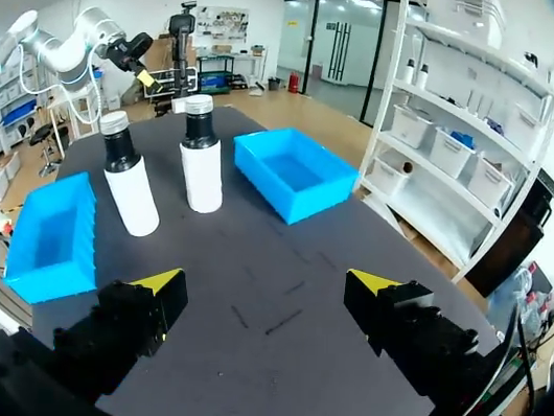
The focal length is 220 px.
What's the distance from my viewpoint to the point at x=137, y=114?
[A] 37.3 feet
[B] 23.1 feet
[C] 8.8 feet
[D] 14.3 feet
[C]
How far into the scene is the point at x=442, y=254, counting from the camera?
[A] 1.2 feet
[B] 0.6 feet
[C] 2.2 feet
[D] 4.3 feet
[D]
Camera distance of the point at x=193, y=343?
[A] 1.2 feet
[B] 0.4 feet
[C] 0.7 feet
[D] 2.1 feet
[C]
Looking from the camera, how much further away is the point at x=407, y=118 than the point at x=137, y=206?
[A] 3.0 feet
[B] 5.7 feet
[C] 10.6 feet
[A]
How far does the point at x=137, y=114 sit from the point at x=407, y=118?
[A] 11.4 feet
[B] 6.2 feet
[A]
